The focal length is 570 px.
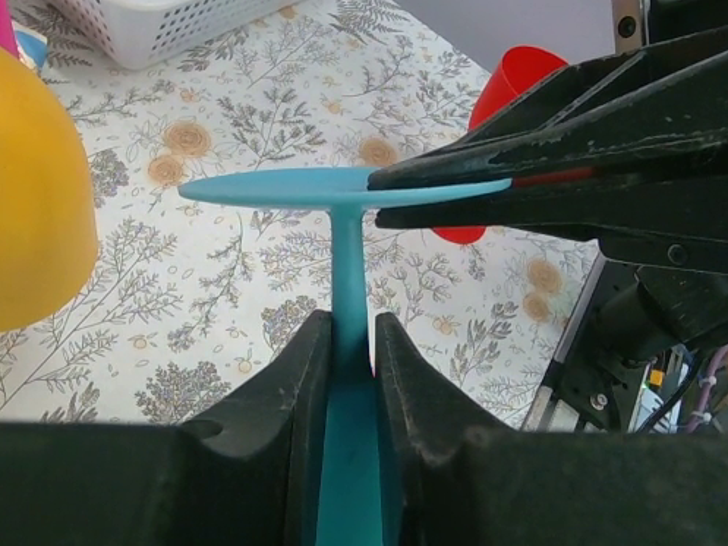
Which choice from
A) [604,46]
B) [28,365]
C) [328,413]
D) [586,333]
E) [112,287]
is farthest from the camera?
[604,46]

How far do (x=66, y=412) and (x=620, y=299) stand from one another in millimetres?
447

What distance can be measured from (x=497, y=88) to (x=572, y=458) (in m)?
0.424

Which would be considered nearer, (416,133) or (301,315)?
(301,315)

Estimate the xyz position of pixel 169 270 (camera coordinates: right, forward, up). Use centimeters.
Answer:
(-14.3, 41.8, 0.2)

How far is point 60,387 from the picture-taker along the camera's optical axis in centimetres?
35.2

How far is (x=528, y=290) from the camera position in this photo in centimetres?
53.9

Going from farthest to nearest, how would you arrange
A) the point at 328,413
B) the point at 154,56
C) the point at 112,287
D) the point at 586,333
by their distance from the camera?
the point at 586,333 > the point at 154,56 > the point at 112,287 > the point at 328,413

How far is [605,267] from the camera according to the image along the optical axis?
0.583 m

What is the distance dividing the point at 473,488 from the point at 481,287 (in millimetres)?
492

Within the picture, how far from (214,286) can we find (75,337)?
0.327 ft

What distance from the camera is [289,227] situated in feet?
1.562

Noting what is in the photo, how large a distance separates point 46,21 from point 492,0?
51.2 centimetres

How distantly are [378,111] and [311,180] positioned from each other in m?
0.485

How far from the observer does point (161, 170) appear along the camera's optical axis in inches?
18.04

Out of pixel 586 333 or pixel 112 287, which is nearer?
pixel 112 287

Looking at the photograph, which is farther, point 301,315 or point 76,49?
point 76,49

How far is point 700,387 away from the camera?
0.548 metres

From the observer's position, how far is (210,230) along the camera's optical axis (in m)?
0.447

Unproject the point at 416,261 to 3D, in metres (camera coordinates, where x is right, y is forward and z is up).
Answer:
(0.047, 0.507, 0.011)

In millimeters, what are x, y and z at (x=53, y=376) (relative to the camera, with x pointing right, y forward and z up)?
(-194, 354, -65)

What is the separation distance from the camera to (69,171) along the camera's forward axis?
0.649ft

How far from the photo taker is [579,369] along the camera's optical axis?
502 millimetres
